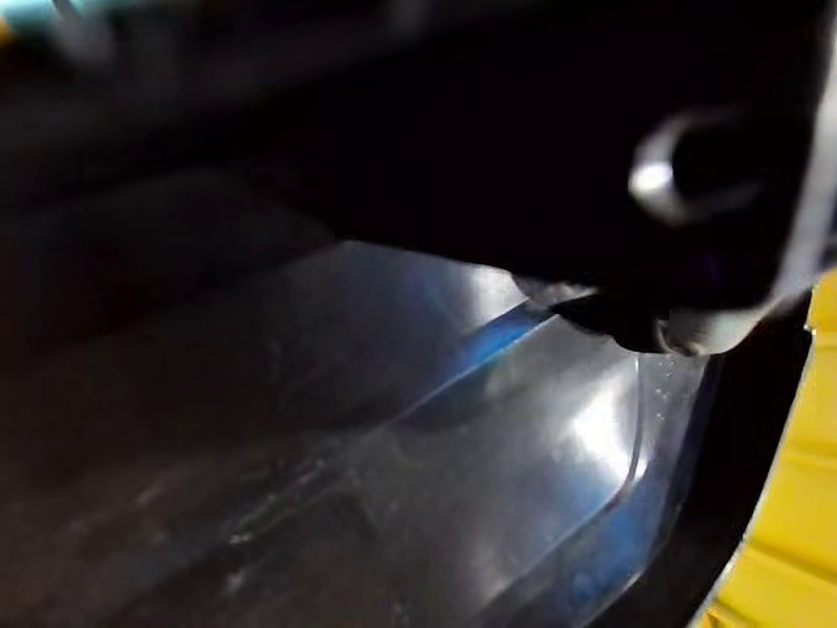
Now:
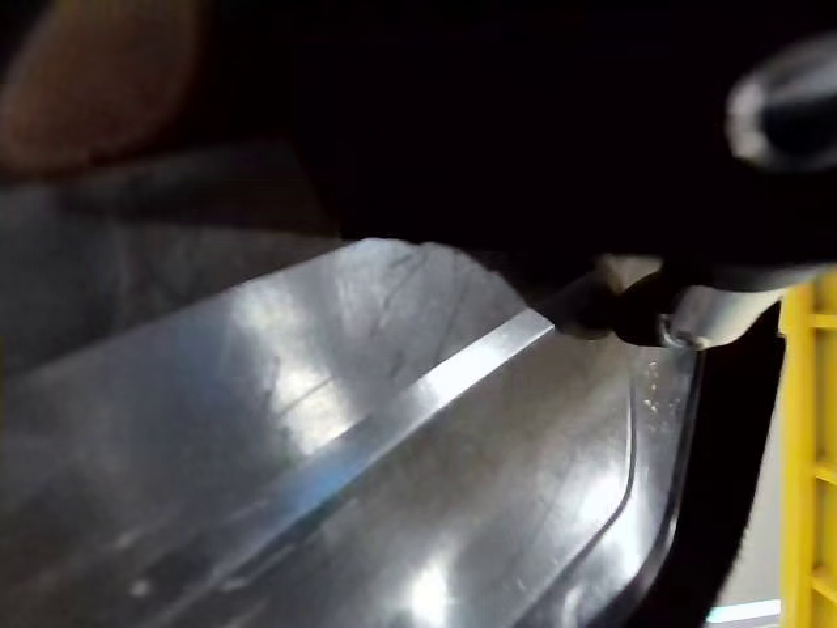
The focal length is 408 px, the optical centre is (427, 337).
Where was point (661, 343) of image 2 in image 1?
on the gripper
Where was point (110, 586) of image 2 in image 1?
on the gripper
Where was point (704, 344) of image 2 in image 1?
on the gripper
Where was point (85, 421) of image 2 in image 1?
out of view
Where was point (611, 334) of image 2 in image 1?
on the gripper
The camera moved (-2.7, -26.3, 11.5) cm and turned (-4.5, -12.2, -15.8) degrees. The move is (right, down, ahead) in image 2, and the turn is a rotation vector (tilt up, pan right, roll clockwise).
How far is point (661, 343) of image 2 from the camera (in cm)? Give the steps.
Match in image 1: it moves with the camera, so can't triangulate
Depth ≈ 10.2 cm
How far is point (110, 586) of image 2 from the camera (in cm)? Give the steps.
Match in image 1: it moves with the camera, so can't triangulate
Depth ≈ 6.7 cm
